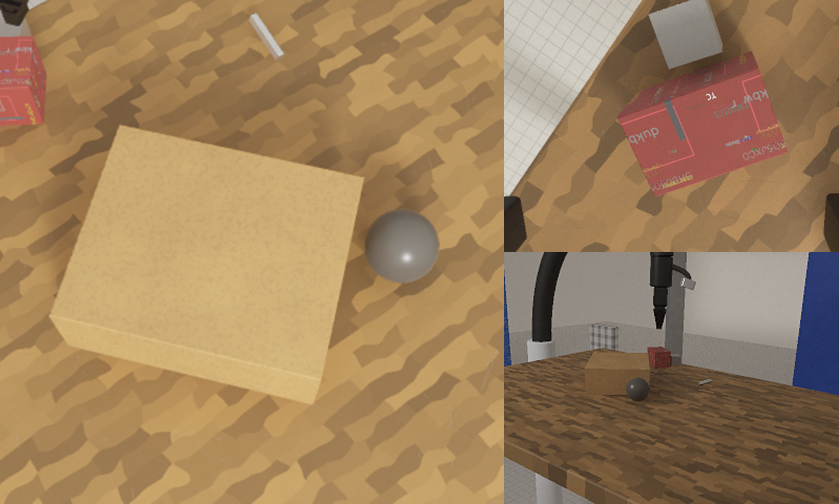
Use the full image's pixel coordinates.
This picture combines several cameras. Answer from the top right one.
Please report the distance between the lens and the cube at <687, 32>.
~179 mm
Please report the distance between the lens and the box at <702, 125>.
~176 mm
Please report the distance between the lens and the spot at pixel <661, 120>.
~178 mm
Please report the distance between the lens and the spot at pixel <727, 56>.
~208 mm
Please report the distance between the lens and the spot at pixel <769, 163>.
~227 mm
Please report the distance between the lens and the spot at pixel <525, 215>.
~261 mm
